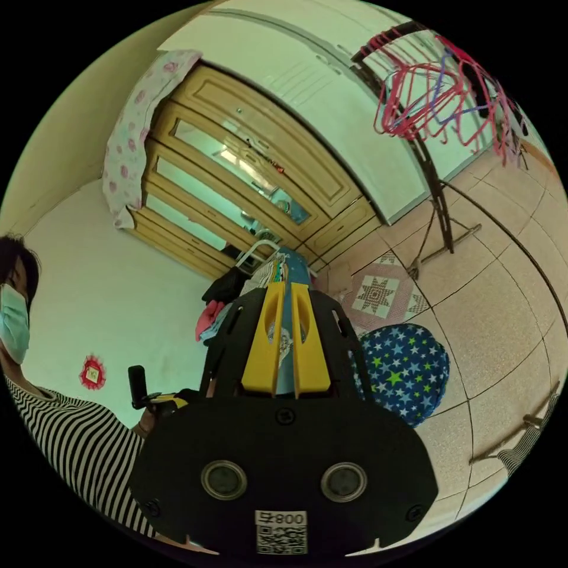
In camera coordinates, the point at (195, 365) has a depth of 1.7 m.
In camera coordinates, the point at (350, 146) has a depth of 1.1 m.
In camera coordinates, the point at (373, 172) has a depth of 1.2 m.
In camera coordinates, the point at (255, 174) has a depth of 1.4 m.
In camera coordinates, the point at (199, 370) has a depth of 1.7 m.
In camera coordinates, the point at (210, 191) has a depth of 1.5 m.
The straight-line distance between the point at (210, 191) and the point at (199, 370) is 2.0 m.
